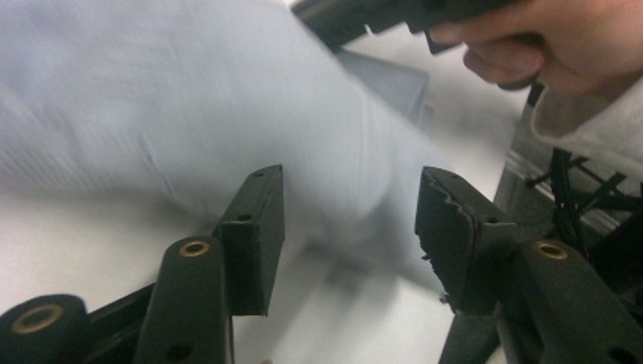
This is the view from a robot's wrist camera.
* **camera-to-pale blue cloth at (190,114) distance:** 14.3 centimetres
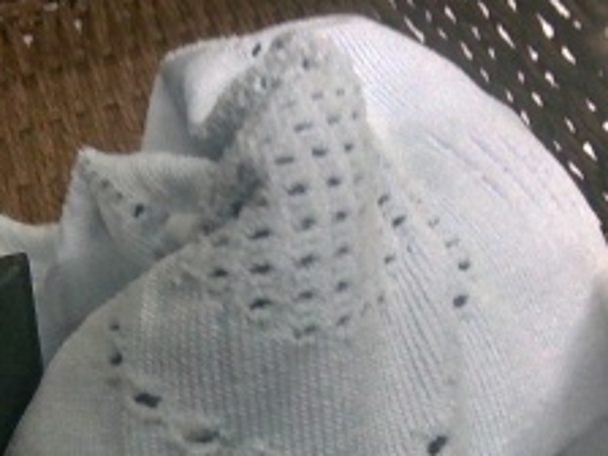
* **camera-to-cloth at (337,340) distance:** 6.0 centimetres
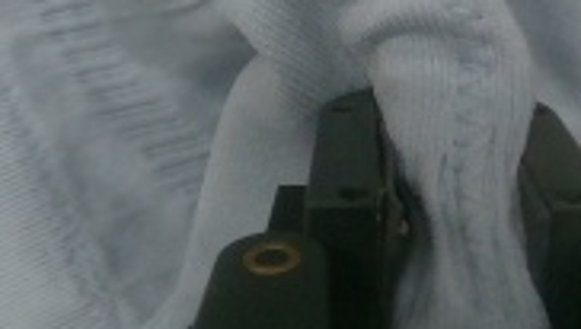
* **camera-to-pixel (205,199) distance:** 15.1 centimetres
